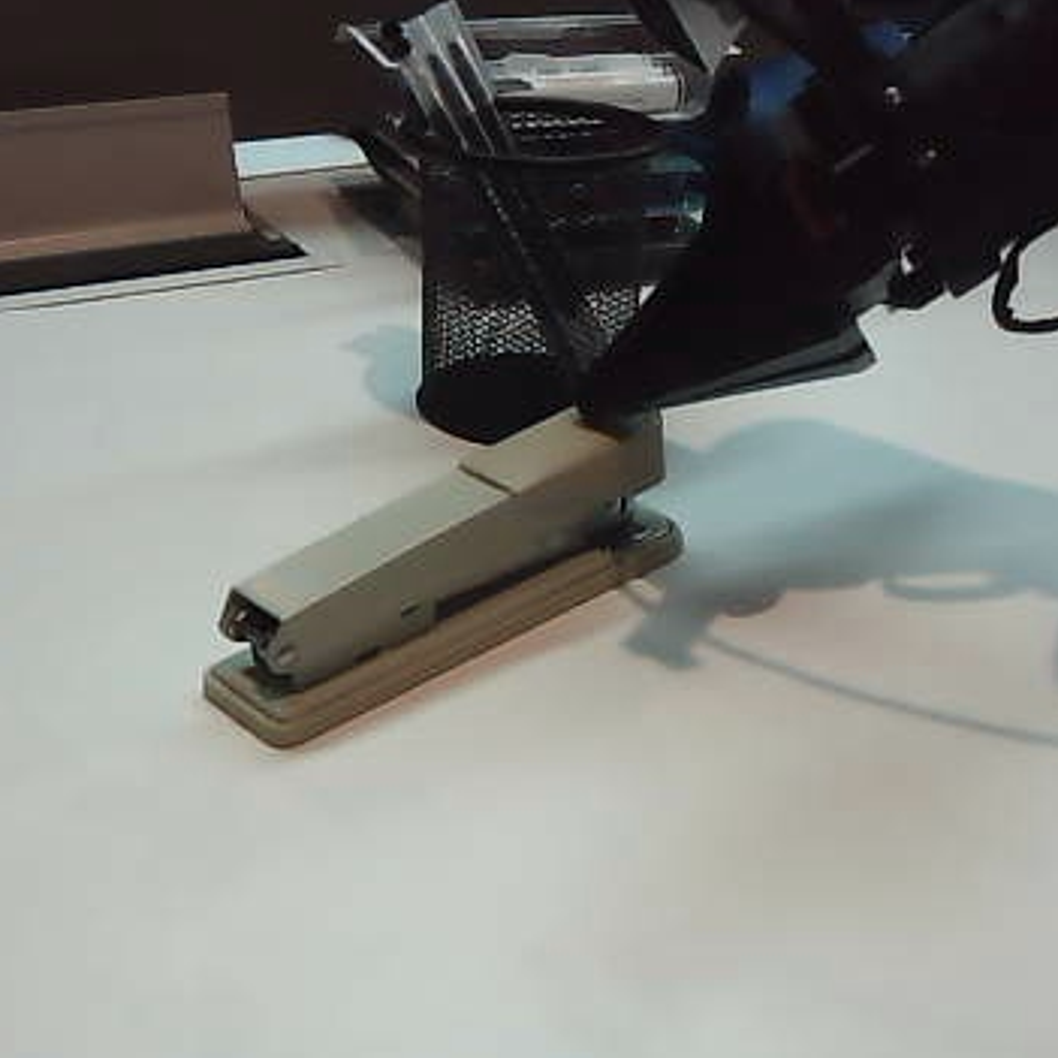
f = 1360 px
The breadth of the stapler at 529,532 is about 0.048 m.
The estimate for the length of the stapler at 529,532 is 0.152 m.
